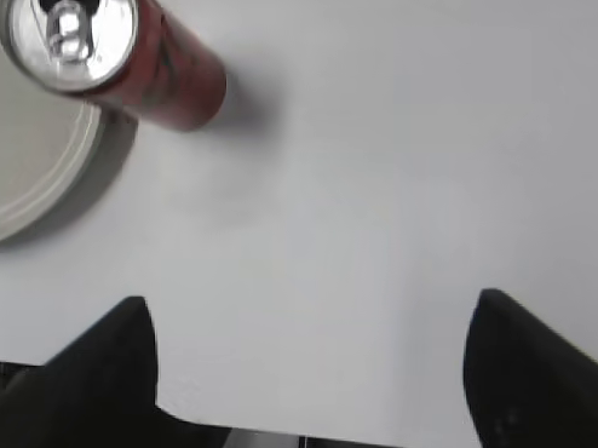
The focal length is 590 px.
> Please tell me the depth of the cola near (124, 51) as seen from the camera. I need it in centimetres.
22.4 cm
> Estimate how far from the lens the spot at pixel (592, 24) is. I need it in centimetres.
33.7 cm
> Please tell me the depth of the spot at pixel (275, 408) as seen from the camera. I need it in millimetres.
367 mm
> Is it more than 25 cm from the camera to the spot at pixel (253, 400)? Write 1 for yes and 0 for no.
1
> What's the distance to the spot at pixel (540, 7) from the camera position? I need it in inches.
13.4 in
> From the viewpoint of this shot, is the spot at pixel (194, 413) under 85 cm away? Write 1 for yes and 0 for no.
1
